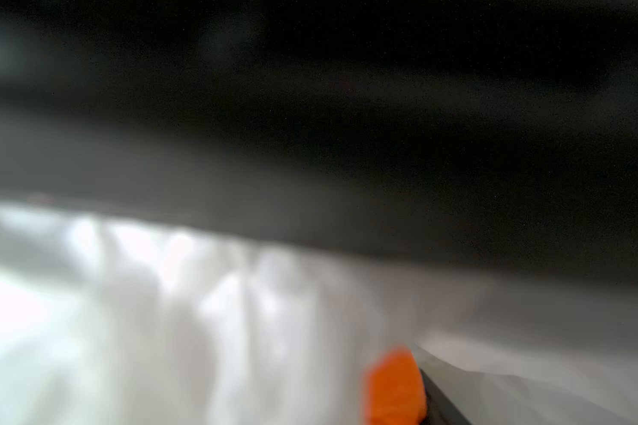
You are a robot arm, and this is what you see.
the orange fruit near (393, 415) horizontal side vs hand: right
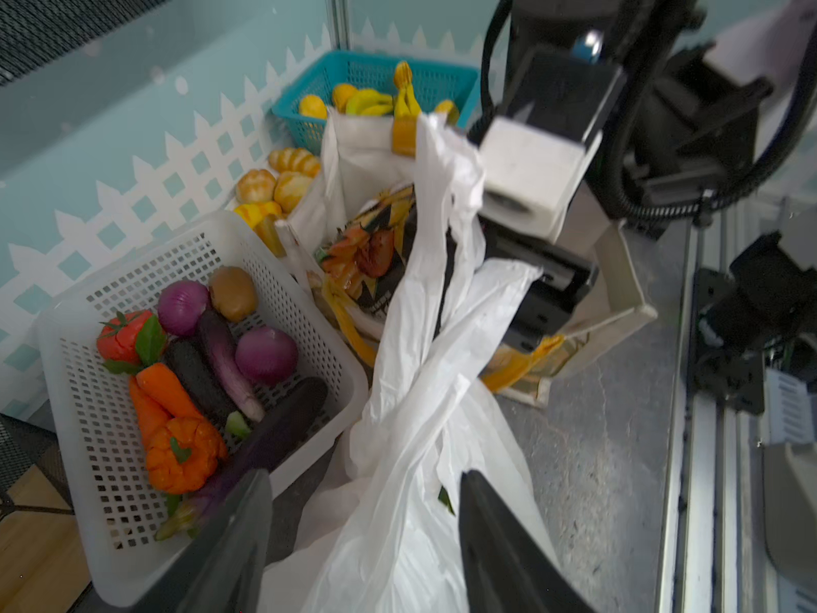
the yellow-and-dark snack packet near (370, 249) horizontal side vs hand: right
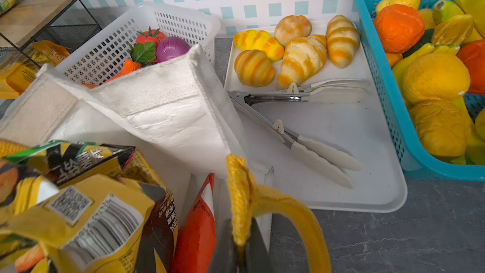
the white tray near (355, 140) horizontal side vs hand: right
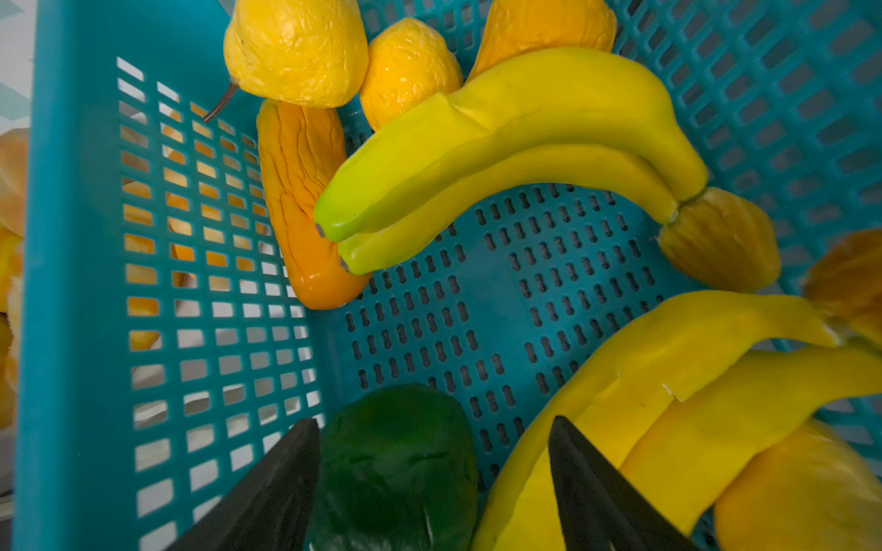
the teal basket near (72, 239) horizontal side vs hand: left
